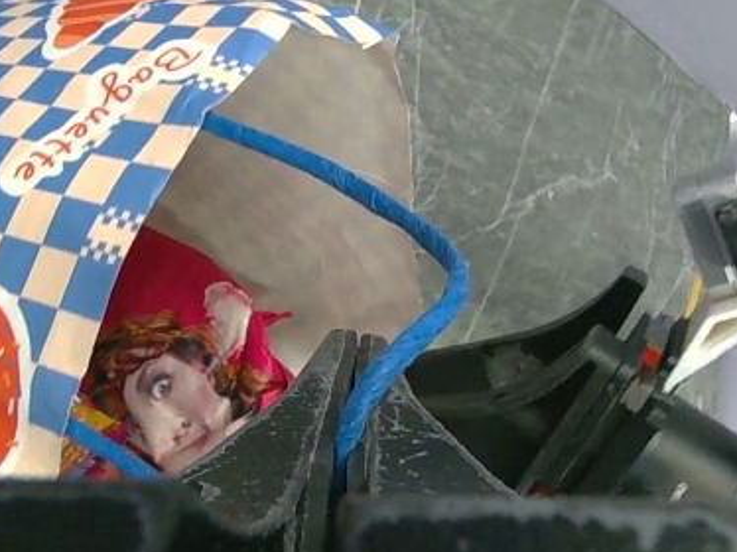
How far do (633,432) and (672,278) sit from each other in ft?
2.29

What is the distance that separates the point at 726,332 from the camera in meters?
0.24

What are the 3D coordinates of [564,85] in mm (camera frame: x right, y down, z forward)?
(204, -197, 788)

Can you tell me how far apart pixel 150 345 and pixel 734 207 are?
0.840 ft

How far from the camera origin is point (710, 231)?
9.55 inches

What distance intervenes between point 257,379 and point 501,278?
386mm

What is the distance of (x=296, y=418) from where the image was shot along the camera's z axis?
0.325 ft

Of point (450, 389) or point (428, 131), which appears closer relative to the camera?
point (450, 389)

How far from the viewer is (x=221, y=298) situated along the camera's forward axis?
357 mm

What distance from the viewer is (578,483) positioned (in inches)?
9.79

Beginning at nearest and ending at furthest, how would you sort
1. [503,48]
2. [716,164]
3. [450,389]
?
[450,389] < [503,48] < [716,164]

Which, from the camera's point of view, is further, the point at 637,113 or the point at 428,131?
the point at 637,113

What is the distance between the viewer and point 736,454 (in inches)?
10.13

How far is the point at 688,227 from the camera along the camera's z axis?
0.25 m

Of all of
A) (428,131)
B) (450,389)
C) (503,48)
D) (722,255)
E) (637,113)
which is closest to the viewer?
(722,255)

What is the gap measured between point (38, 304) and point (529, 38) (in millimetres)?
683

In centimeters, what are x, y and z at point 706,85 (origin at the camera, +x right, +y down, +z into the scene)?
(43.6, -24.5, 97.1)

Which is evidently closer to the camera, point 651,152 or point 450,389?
point 450,389

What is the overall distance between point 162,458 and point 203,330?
0.06m

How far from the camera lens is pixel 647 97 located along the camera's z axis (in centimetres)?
88.3

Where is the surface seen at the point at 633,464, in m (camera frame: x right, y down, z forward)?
(0.085, 0.060, 0.244)

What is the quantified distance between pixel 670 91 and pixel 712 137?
0.10 meters

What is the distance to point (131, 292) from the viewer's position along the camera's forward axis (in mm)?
370
